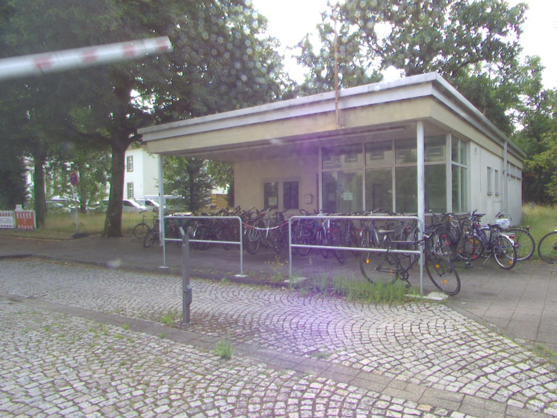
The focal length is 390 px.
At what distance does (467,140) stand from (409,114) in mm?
3850

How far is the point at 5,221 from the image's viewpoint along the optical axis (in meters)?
25.9

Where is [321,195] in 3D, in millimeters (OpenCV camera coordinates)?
(1566, -481, 14333)

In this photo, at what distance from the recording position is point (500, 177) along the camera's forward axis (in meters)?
15.2

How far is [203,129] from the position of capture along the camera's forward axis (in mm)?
11816

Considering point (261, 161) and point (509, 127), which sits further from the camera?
point (509, 127)

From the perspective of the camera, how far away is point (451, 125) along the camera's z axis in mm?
8942

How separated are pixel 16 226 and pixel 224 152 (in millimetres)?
19068

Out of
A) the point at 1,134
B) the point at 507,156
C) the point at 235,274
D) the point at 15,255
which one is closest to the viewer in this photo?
the point at 235,274

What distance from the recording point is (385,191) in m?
14.8

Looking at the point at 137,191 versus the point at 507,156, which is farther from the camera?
the point at 137,191

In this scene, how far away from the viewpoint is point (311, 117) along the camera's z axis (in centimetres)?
958

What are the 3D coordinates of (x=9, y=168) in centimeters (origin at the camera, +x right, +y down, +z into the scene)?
(-1864, -275, 2920)

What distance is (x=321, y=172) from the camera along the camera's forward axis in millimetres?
11838

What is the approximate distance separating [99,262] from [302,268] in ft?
18.8

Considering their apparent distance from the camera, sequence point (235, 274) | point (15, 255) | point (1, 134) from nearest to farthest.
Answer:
point (235, 274), point (15, 255), point (1, 134)

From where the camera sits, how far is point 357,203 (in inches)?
523

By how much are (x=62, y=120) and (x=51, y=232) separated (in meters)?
7.67

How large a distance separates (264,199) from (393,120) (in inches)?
326

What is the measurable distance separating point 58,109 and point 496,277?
14492 millimetres

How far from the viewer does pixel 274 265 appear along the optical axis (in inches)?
357

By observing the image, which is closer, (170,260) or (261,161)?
(170,260)

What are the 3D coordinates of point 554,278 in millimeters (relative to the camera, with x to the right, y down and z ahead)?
(4825, 1177, 6528)
